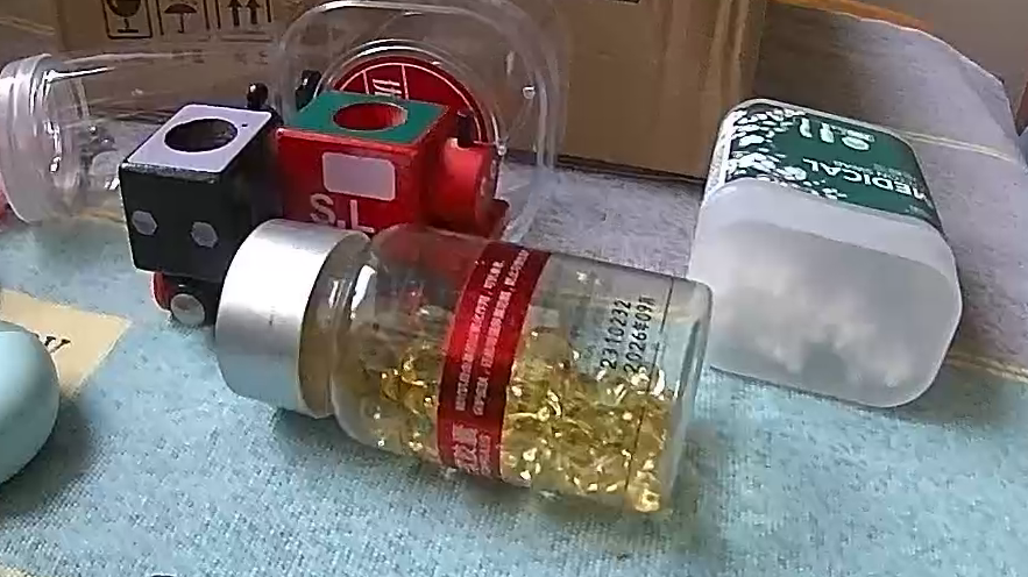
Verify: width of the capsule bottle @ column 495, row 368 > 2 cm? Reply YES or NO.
YES
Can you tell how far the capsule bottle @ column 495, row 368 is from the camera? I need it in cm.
about 14.7 cm
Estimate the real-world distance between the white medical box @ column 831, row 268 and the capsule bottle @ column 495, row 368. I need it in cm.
about 8.3 cm
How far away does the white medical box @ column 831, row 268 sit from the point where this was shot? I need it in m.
about 0.177 m
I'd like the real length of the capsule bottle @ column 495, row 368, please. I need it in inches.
about 3.5 in
